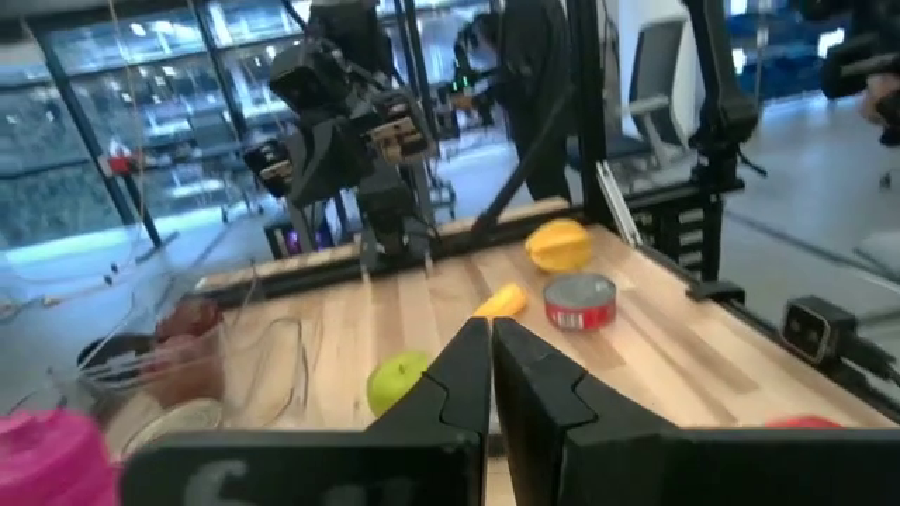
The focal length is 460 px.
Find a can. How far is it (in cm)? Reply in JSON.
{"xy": [580, 294], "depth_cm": 53.3}
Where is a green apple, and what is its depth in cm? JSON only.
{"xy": [395, 377], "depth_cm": 40.5}
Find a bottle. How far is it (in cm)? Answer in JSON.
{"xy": [58, 470], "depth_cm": 20.5}
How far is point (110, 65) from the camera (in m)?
3.963
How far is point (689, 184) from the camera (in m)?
0.824
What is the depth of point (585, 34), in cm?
67.9
